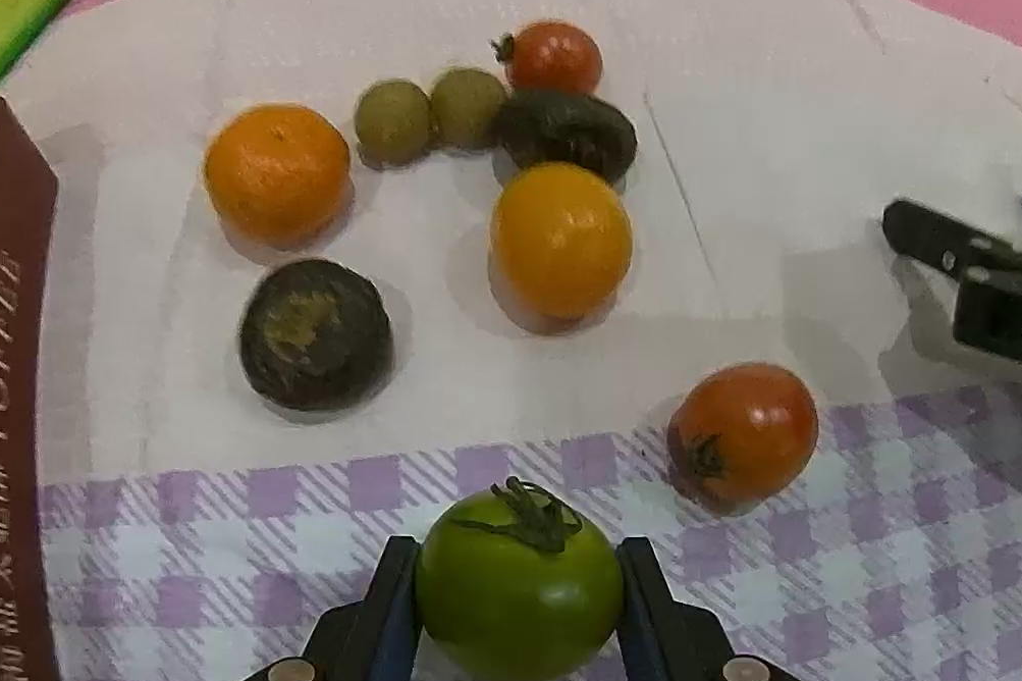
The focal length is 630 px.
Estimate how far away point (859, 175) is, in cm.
19.5
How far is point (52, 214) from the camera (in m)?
0.169
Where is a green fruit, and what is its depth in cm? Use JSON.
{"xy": [521, 591], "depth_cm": 9.7}
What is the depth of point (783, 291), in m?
0.173
